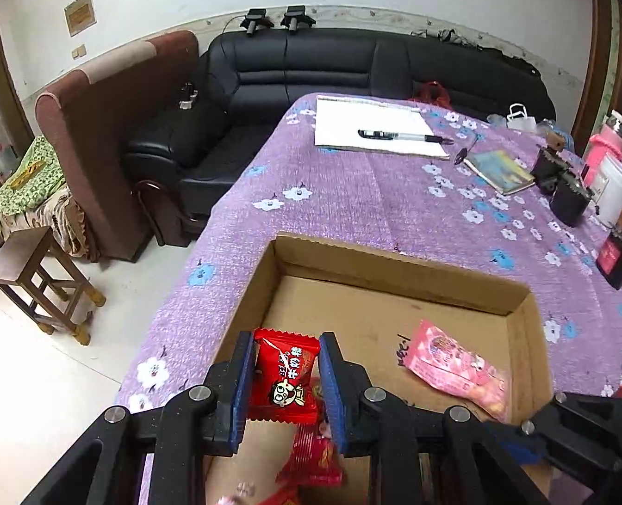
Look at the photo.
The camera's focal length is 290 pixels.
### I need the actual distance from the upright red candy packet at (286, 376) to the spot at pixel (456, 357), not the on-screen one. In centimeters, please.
11.1

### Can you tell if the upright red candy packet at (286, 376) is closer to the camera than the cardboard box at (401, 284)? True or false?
True.

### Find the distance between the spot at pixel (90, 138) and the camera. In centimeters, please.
74.1

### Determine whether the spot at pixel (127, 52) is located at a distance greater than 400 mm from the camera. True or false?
True.

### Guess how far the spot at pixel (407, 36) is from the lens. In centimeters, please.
102.4

